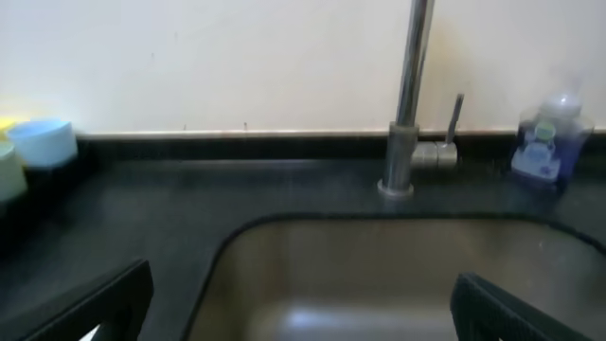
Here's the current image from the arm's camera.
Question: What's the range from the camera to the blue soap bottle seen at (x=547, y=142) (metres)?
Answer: approximately 0.355 m

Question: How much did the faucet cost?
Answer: Can't tell from the photo.

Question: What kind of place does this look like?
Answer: It looks like a kitchen sink area with a dark countertop.

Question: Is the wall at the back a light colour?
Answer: Yes, it's whitish.

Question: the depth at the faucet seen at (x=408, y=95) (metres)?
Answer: approximately 0.332 m

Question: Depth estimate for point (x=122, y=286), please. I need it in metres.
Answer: approximately 0.081 m

